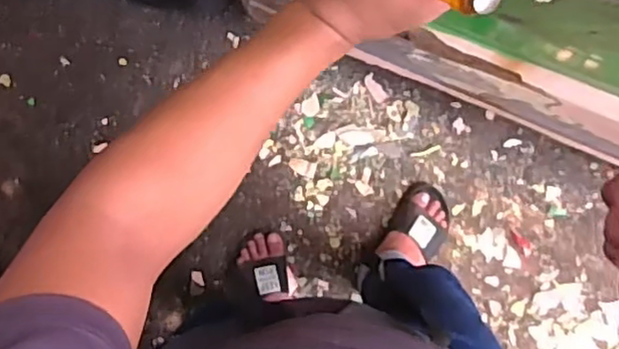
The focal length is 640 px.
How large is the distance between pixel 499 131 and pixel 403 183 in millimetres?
224

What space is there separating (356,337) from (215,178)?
0.437 ft

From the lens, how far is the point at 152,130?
1.235 ft

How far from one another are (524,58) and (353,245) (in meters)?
0.66

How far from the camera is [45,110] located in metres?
1.28

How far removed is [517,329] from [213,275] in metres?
0.62

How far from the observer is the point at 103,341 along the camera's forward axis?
29.3 cm

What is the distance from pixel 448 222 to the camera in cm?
140.1

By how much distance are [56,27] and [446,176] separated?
87.6 cm

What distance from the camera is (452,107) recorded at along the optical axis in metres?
1.40

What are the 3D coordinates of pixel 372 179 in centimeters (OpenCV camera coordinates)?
(11.8, 0.6, 138.6)

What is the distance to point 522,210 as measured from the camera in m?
1.43

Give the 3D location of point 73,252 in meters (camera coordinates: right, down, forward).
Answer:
(-0.127, 0.043, 0.331)

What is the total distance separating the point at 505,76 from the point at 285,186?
0.62 metres

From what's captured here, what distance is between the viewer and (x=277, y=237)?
4.425ft

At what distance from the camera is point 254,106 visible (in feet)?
1.34

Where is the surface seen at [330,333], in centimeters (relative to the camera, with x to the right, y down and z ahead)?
(0.9, 9.9, 42.9)

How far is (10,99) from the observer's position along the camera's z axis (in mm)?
1261
